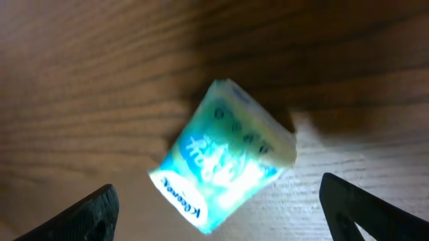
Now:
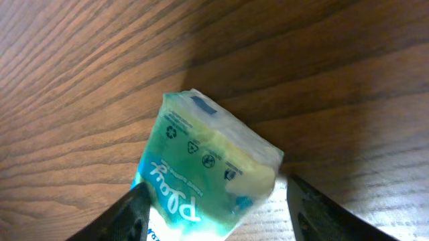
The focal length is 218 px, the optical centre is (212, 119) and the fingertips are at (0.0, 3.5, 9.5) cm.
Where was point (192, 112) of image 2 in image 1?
[236, 99]
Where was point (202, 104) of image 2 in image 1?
[239, 94]
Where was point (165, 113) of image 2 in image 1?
[216, 97]
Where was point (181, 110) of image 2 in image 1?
[228, 96]
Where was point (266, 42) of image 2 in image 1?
[290, 53]
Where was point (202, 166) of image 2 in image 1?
[242, 141]
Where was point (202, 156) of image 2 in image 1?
[244, 134]
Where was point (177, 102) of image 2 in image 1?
[224, 90]
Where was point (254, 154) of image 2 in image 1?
[281, 137]
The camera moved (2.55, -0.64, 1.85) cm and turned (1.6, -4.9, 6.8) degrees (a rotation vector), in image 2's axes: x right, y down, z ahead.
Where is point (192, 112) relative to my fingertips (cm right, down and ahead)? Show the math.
In image 1: (236, 99)
Lens distortion: small
With the camera's turn undone = (236, 99) rotated by (-1.6, 4.9, -6.8) degrees = (253, 101)
Disparity in x = 253 - 192 = 61 px
Pixels from centre = 253 - 212 = 41 px
Depth = (focal length * move right - pixels from centre * move ahead) / disparity = (218 * 2.55 - 41 * 1.85) / 61 = (555.9 - 75.85) / 61 = 480.05 / 61 = 7.9 cm
Right of the camera = (x - centre x) * depth / focal length = (192 - 212) * 7.9 / 218 = -0.7 cm
Down from the camera = (y - centre y) * depth / focal length = (112 - 119) * 7.9 / 218 = -0.3 cm
Offset = (right, down, depth) - fingertips = (-0.7, -0.3, 7.9) - (0.0, 3.5, 9.5) = (-0.7, -3.8, -1.6) cm
Would closing now pinch that exact spot? no
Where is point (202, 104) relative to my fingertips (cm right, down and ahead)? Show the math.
In image 1: (239, 94)
Lens distortion: small
With the camera's turn undone = (239, 94) rotated by (-1.6, 4.9, -6.8) degrees = (255, 96)
Disparity in x = 255 - 202 = 53 px
Pixels from centre = 255 - 212 = 43 px
Depth = (focal length * move right - pixels from centre * move ahead) / disparity = (218 * 2.55 - 43 * 1.85) / 53 = (555.9 - 79.55) / 53 = 476.35 / 53 = 9.0 cm
Right of the camera = (x - centre x) * depth / focal length = (202 - 212) * 9.0 / 218 = -0.4 cm
Down from the camera = (y - centre y) * depth / focal length = (104 - 119) * 9.0 / 218 = -0.6 cm
Offset = (right, down, depth) - fingertips = (-0.4, -0.6, 9.0) - (0.0, 3.5, 9.5) = (-0.4, -4.1, -0.5) cm
Would closing now pinch that exact spot? no
